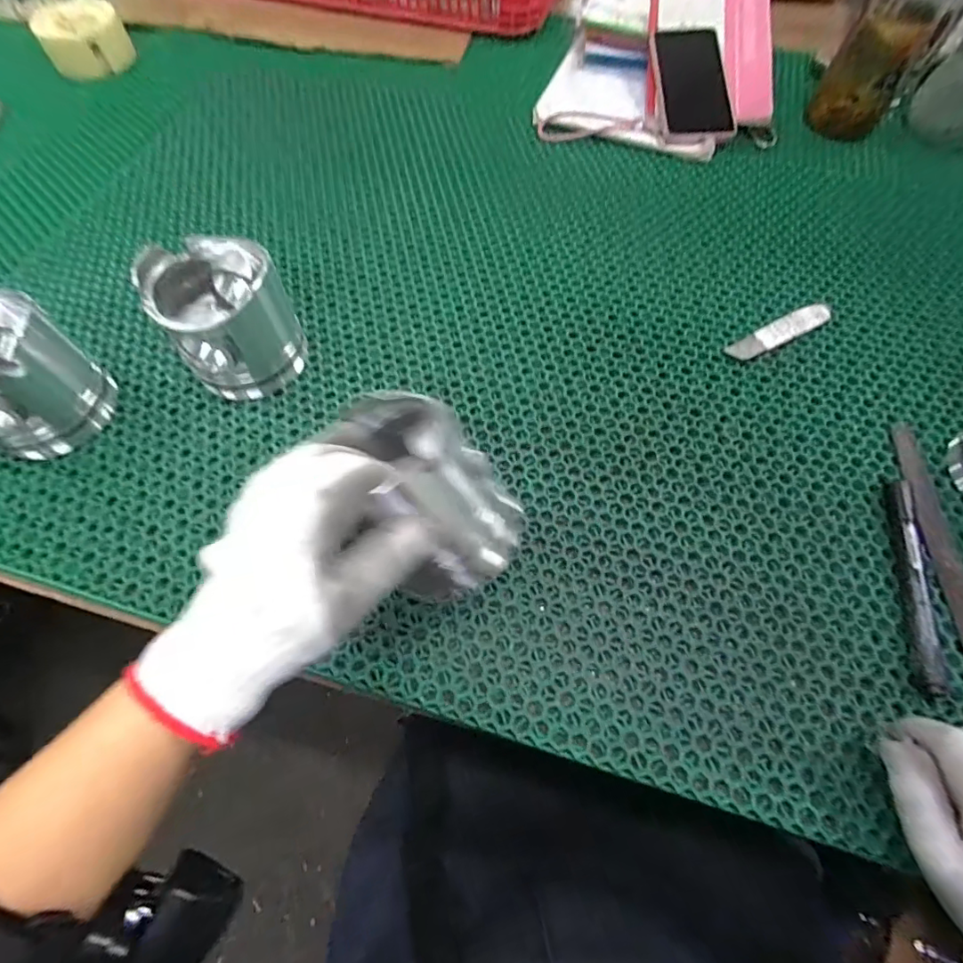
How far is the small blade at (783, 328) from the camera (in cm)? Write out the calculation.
Opposite edges: (729, 357), (829, 307)
Actual size parallel to the image plane ≈ 9.9 cm
Apparent size = √((829 − 729)² + (357 − 307)²) = 112 px
Focal length ≈ 500 px
Distance = focal length × actual size ÷ apparent size = 500 × 9.9 ÷ 112 = 44.2 cm
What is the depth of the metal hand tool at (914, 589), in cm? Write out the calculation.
Opposite edges: (893, 483), (934, 698)
Actual size parallel to the image plane ≈ 15.0 cm
Apparent size = √((934 − 893)² + (698 − 483)²) = 219 px
Distance = focal length × actual size ÷ apparent size = 500 × 15.0 ÷ 219 = 34.2 cm
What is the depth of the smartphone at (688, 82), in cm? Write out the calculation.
Opposite edges: (682, 29), (701, 136)
Actual size parallel to the image plane ≈ 12.6 cm
Apparent size = √((701 − 682)² + (136 − 29)²) = 109 px
Distance = focal length × actual size ÷ apparent size = 500 × 12.6 ÷ 109 = 57.8 cm
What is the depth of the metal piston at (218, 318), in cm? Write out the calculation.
Opposite edges: (188, 237), (259, 399)
Actual size parallel to the image plane ≈ 13.8 cm
Apparent size = √((259 − 188)² + (399 − 237)²) = 177 px
Distance = focal length × actual size ÷ apparent size = 500 × 13.8 ÷ 177 = 39.0 cm
